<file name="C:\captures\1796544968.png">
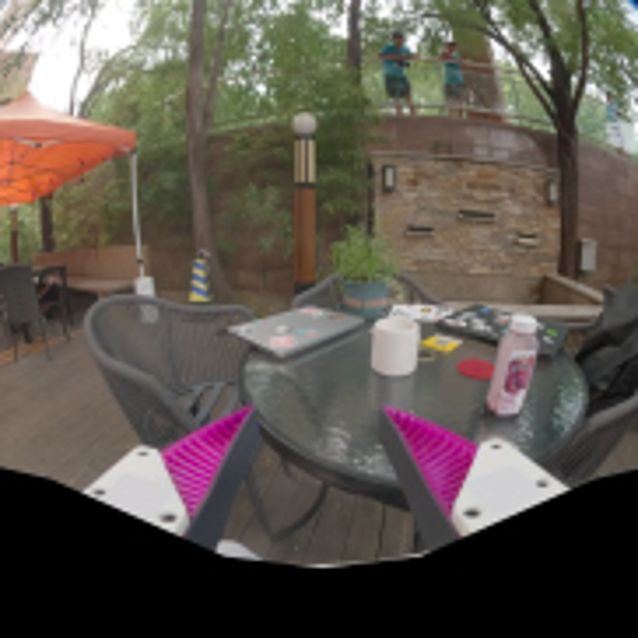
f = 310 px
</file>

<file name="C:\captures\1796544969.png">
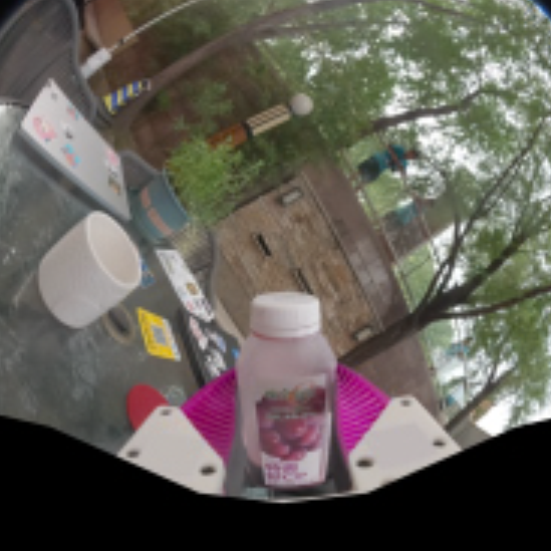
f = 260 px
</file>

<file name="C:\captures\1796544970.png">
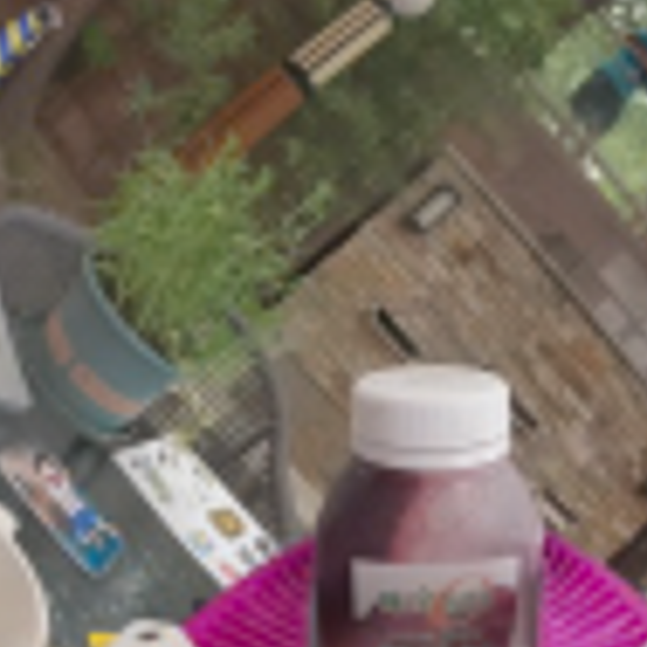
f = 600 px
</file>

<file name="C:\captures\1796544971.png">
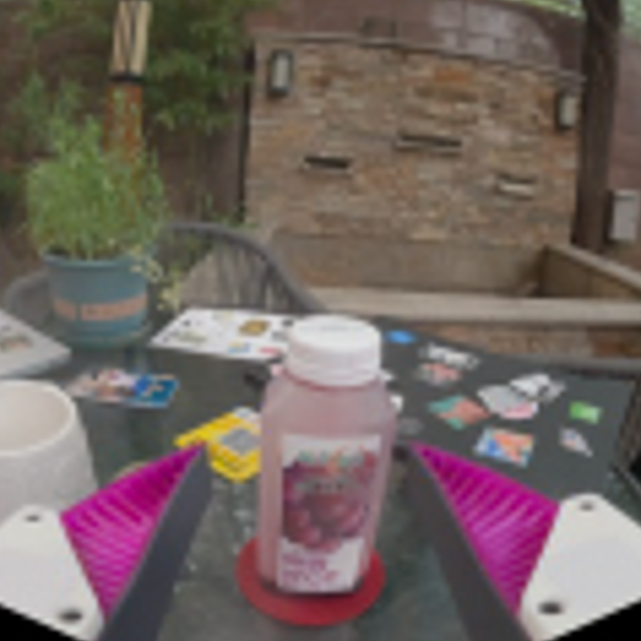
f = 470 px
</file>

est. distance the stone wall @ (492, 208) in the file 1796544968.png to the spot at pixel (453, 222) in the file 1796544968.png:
0.56m
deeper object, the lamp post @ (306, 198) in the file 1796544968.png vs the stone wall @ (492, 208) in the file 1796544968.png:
the stone wall
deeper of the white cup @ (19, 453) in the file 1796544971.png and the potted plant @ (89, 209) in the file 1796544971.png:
the potted plant
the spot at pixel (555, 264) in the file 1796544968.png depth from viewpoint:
3.11m
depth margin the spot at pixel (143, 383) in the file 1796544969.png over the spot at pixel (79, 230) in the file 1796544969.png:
0.10m
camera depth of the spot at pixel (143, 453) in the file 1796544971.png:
0.38m
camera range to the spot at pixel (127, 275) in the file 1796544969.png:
0.25m
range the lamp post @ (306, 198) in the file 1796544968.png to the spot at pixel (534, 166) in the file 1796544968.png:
3.00m
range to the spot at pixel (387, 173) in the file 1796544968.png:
3.21m
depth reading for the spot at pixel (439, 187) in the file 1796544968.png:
3.15m
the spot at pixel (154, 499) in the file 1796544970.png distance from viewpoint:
0.57m
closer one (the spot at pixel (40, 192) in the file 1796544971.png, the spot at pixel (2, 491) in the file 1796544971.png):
the spot at pixel (2, 491) in the file 1796544971.png
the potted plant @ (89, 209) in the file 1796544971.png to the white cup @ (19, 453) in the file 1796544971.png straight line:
0.39m
